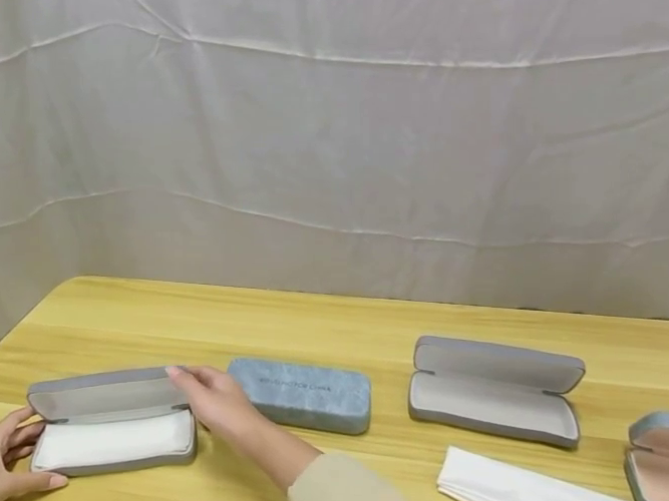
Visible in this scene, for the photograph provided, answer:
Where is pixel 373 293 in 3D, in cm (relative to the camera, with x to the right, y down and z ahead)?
(5.6, 7.1, 73.0)

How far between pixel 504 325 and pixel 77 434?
54.5 centimetres

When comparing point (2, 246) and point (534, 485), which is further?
point (2, 246)

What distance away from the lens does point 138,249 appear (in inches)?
27.99

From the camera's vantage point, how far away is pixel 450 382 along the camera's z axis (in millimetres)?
568

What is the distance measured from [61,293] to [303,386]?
0.412m

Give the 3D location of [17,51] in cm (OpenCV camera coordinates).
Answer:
(-38.2, -26.5, 52.1)

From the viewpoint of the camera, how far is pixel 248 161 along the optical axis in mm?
611

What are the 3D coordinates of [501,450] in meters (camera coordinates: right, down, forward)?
(0.161, 0.216, 0.505)

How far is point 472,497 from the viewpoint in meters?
0.459

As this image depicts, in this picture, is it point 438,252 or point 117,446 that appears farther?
point 438,252

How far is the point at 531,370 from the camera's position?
54.3 cm

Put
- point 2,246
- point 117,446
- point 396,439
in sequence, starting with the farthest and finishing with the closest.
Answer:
point 2,246 → point 396,439 → point 117,446

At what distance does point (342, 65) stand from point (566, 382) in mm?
444

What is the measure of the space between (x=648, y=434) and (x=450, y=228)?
1.003ft

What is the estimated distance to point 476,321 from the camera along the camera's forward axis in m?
0.691

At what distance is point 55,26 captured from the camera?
1.702 ft

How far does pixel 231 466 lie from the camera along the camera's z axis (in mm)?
470

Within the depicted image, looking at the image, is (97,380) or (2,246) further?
(2,246)

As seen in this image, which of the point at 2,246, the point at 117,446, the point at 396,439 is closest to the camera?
the point at 117,446

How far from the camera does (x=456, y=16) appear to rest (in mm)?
509

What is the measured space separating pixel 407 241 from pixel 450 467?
30.8cm

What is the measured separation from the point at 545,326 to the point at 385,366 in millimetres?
236
